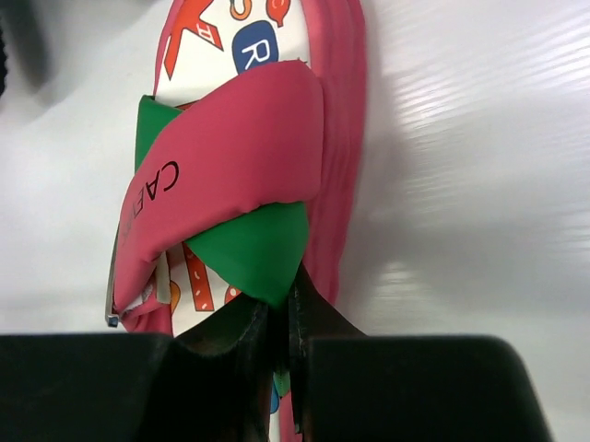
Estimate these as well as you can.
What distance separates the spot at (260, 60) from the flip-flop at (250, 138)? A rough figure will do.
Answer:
It comes to 50 mm.
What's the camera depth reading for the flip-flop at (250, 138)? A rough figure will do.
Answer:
Estimated at 102 mm.
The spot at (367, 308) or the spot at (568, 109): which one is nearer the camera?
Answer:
the spot at (568, 109)
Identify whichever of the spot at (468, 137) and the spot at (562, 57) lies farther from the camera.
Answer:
The spot at (468, 137) is farther.
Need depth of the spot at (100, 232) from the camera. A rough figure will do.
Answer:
That's 299 mm.
